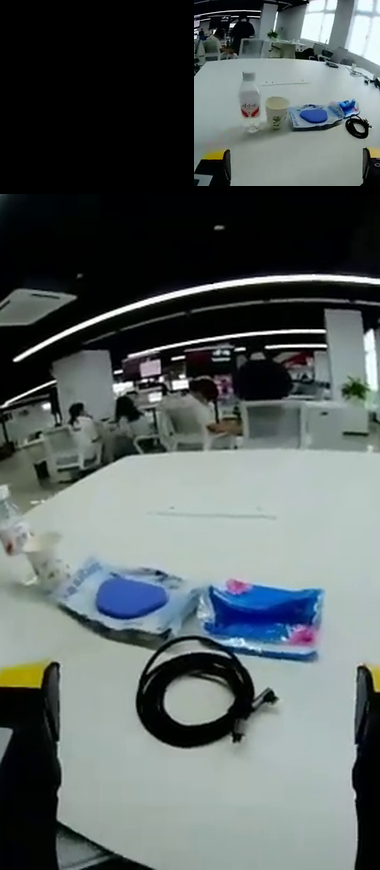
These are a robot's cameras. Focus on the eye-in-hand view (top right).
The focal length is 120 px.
the paper cup at (276, 113) span = 98mm
more remote of the blue packet at (346, 106) and the big white table at (287, 147) = The blue packet
the paper cup at (276, 113) width (real) = 60mm
camera-nearest of the paper cup at (276, 113) and the office at (203, 47) = The paper cup
